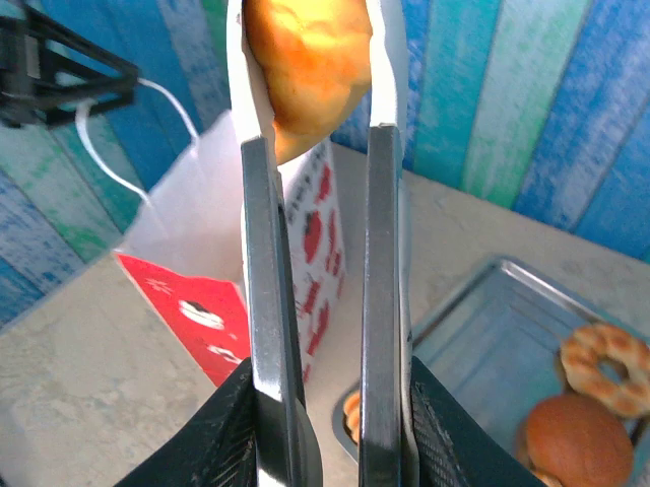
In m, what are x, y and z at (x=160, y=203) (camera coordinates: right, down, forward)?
(-0.151, -0.035, 0.365)

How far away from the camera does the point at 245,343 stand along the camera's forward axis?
1.158 ft

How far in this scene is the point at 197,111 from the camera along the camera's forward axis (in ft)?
2.526

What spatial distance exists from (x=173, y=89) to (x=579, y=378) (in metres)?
0.751

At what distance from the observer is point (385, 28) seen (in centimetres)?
10.7

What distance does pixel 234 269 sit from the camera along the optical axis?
0.504 m

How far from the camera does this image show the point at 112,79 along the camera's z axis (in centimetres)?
30.2

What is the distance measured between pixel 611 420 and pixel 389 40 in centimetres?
45.5

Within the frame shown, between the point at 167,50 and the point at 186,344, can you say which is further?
the point at 167,50

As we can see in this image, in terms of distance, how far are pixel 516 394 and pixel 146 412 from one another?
0.446 m

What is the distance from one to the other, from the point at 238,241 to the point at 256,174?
41.0 centimetres

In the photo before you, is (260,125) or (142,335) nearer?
(260,125)

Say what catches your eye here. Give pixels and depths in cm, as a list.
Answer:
- doughnut [604,355]: 46.1 cm
- golden croissant [305,61]: 12.2 cm
- dark bun [574,441]: 37.9 cm
- paper bag [203,233]: 43.3 cm

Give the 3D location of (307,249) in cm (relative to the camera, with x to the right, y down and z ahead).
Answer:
(-1.8, 0.8, 39.6)

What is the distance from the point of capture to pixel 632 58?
43.8 centimetres

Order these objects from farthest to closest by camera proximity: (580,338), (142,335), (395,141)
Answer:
(142,335) > (580,338) > (395,141)

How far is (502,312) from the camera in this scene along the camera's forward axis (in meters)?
0.528

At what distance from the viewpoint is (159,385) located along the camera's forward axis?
51.0 cm
